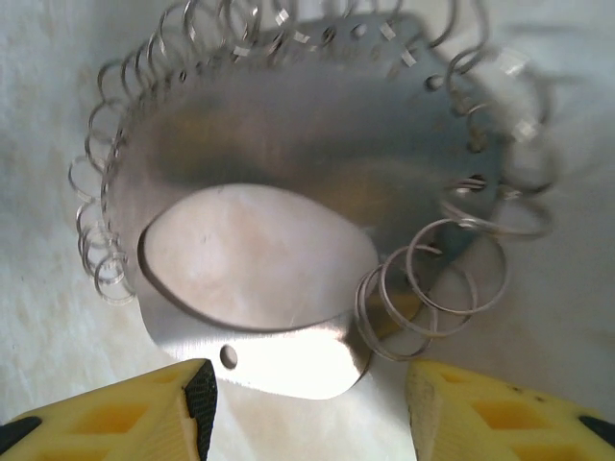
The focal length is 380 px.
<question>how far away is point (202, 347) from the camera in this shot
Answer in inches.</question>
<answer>Approximately 5.7 in.</answer>
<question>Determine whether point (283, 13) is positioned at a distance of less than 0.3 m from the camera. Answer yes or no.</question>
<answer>Yes.</answer>
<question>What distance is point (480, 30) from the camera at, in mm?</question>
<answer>Approximately 89 mm.</answer>
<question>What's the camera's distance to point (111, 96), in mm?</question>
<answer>Approximately 187 mm.</answer>
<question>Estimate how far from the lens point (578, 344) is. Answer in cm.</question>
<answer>Approximately 7.8 cm.</answer>
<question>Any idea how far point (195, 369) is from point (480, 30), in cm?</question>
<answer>Approximately 10.2 cm.</answer>
